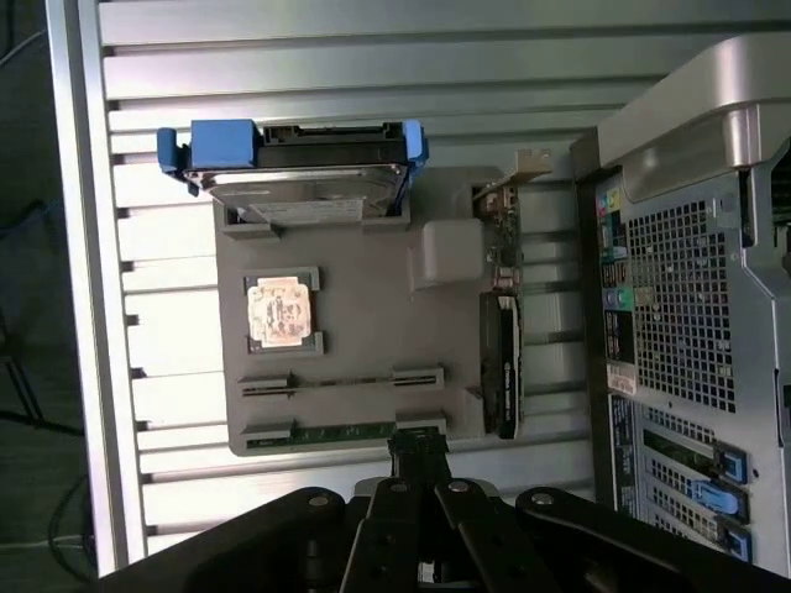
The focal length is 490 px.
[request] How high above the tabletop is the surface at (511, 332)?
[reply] Its height is 8.2cm.
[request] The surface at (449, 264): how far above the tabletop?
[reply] Its height is 14.5cm.
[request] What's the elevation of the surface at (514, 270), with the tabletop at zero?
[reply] Its height is 8.0cm.
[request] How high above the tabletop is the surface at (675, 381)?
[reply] Its height is 9.6cm.
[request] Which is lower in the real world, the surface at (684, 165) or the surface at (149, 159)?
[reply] It's the surface at (149, 159).
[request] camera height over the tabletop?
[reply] It's 37.3cm up.
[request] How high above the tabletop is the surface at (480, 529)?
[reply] It's 28.5cm up.
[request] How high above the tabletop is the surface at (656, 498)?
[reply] It's 3.9cm up.
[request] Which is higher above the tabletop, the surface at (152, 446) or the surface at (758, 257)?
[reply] The surface at (758, 257) is higher.
